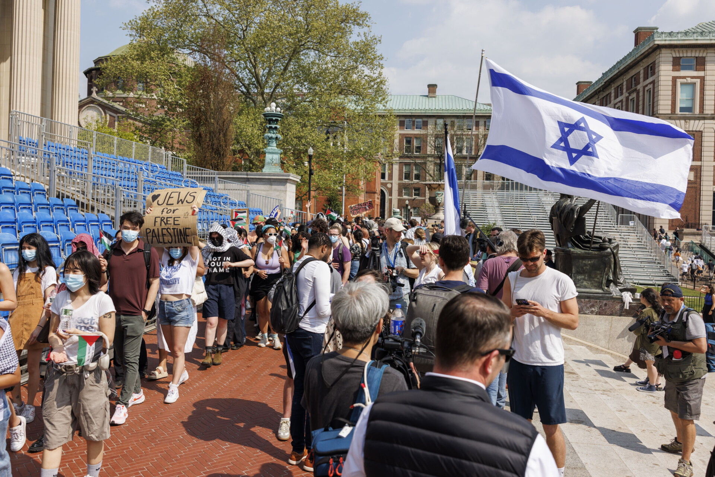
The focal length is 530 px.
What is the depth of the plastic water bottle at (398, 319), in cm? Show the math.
Opposite edges: (400, 304), (395, 335)
Physical span ≈ 23.7 cm
Apparent span = √((400 - 395)² + (335 - 304)²) = 31 px
Depth = focal length · physical span / apparent span = 530 · 23.7 / 31 = 405.2 cm
